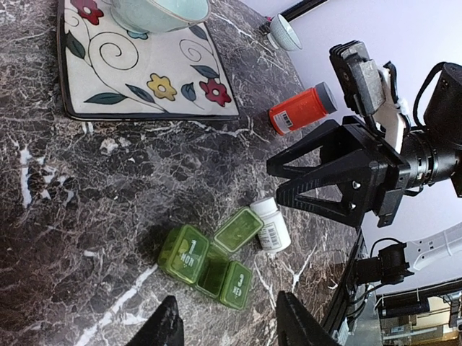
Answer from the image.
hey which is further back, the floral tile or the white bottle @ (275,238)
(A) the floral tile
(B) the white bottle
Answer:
B
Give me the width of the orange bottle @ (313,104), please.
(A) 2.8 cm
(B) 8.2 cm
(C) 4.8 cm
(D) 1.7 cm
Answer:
C
